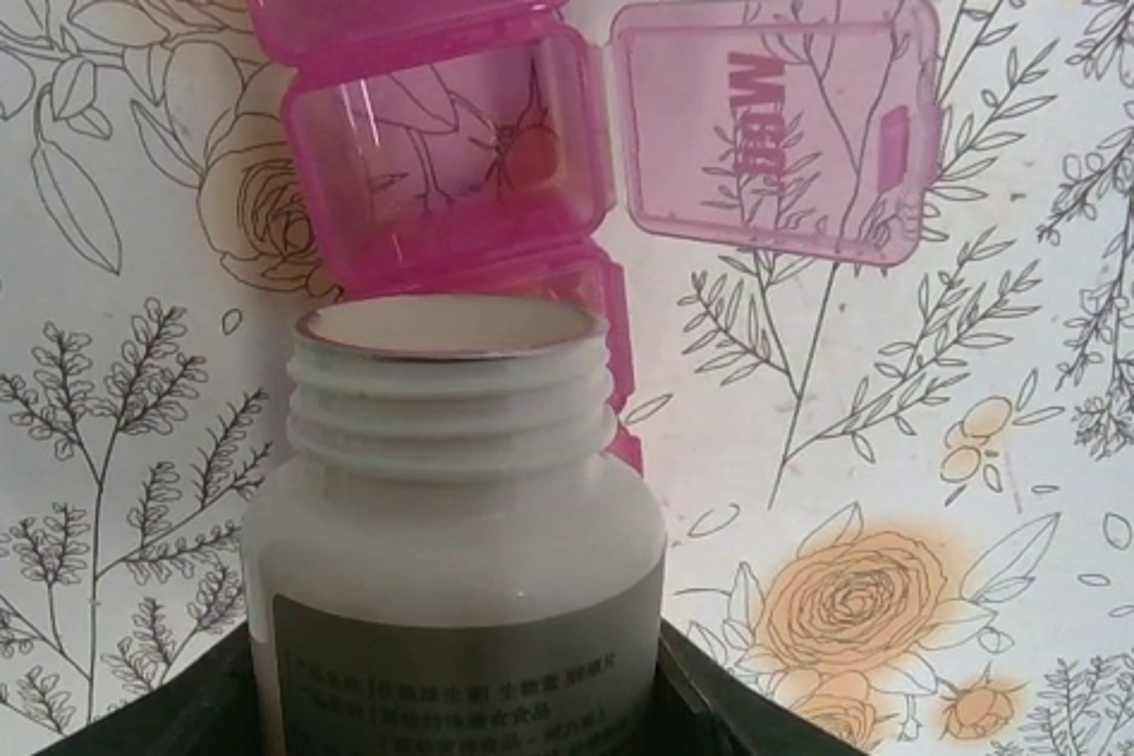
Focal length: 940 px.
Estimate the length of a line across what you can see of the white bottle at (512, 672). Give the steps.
Actual span ≈ 4.5 cm
Edge pixels: (257, 672), (651, 672)
Apparent span = 651 − 257 = 394 px
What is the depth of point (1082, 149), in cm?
14.9
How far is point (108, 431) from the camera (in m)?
0.159
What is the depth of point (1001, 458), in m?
0.183
